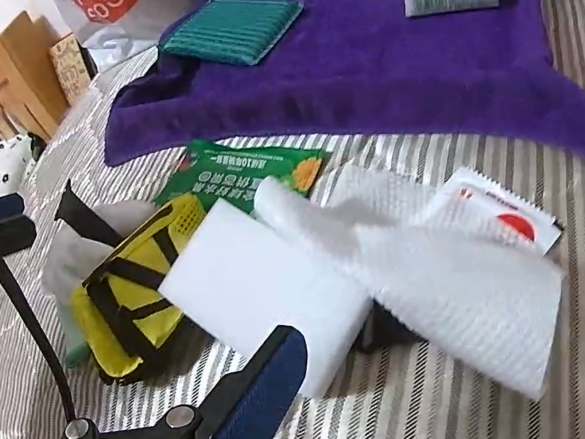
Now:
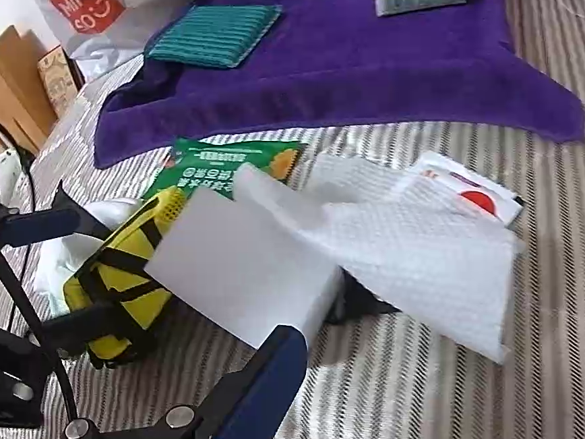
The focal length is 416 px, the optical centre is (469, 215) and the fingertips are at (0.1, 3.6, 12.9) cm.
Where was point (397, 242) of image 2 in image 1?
[431, 270]
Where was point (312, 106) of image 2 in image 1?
[336, 111]
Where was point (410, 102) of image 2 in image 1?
[441, 111]
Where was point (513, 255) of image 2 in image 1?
[553, 288]
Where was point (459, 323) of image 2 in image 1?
[498, 361]
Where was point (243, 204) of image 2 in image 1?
[264, 222]
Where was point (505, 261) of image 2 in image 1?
[545, 295]
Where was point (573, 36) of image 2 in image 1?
out of view
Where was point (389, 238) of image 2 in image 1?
[423, 266]
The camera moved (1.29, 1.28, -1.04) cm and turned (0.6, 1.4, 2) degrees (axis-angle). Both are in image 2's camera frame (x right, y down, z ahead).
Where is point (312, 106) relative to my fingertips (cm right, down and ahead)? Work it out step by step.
Same point in image 1: (336, 111)
Lens distortion: too large to triangulate
Estimated depth ≈ 24.0 cm
Right of the camera ≈ -9.8 cm
Down from the camera ≈ -6.8 cm
From the fingertips = (right, down, depth) - fingertips = (-9.8, -6.8, 24.0) - (0.1, 3.6, 12.9) = (-9.9, -10.4, 11.1) cm
Would closing now pinch that exact spot? no
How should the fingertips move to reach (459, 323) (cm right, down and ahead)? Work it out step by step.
Same point in image 1: (498, 361)
Lens distortion: too large to triangulate
Estimated depth ≈ 14.4 cm
Right of the camera = (x - centre x) * depth / focal length = (459 - 469) * 14.4 / 416 = -0.3 cm
Down from the camera = (y - centre y) * depth / focal length = (323 - 215) * 14.4 / 416 = 3.7 cm
From the fingertips = (right, down, depth) - fingertips = (-0.3, 3.7, 14.4) - (0.1, 3.6, 12.9) = (-0.4, 0.1, 1.5) cm
Would closing now pinch that exact spot? maybe
